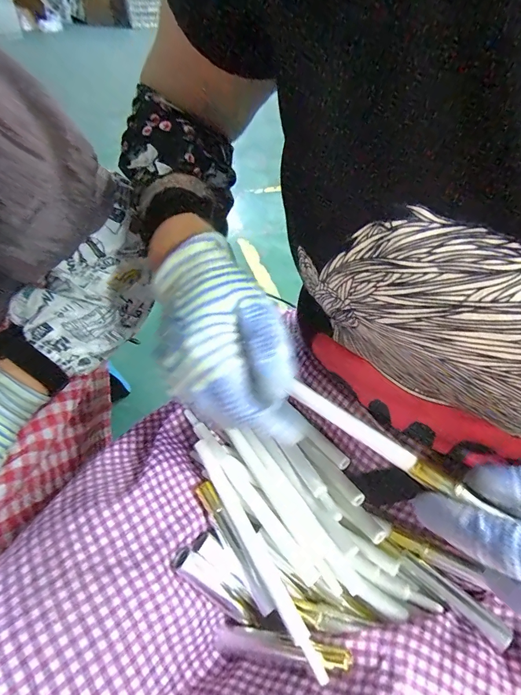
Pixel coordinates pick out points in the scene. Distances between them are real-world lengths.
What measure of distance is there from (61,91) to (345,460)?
1.138ft

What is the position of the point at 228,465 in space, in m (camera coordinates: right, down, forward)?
(-0.024, 0.088, 0.270)

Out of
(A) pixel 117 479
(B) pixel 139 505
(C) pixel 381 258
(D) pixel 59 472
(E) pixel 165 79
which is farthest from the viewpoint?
(D) pixel 59 472

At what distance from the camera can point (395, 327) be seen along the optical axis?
170mm

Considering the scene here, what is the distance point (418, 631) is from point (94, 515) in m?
0.201

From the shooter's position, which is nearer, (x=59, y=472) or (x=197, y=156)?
(x=197, y=156)

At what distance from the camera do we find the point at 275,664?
215 mm

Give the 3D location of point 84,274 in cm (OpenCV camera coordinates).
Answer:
(-16.6, -6.9, 34.2)

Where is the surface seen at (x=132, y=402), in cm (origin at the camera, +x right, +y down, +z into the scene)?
(-28.9, 12.3, 81.8)

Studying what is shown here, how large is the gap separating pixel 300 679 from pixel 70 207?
0.354m

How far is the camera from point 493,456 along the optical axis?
0.766 feet

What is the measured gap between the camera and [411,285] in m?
0.156

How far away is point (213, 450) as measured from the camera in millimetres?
273

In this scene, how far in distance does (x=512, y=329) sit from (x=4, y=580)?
281 mm

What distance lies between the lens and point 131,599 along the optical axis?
205 millimetres

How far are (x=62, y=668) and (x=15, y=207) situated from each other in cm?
27.3

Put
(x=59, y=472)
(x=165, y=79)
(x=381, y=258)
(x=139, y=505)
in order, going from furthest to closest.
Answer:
(x=59, y=472)
(x=165, y=79)
(x=139, y=505)
(x=381, y=258)

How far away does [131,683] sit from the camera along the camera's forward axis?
191 mm

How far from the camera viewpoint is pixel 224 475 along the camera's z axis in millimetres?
265

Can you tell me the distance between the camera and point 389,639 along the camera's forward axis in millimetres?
201

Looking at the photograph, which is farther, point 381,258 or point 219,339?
point 219,339

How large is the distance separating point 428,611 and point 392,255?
0.211 meters

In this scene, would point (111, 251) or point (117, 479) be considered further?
point (111, 251)
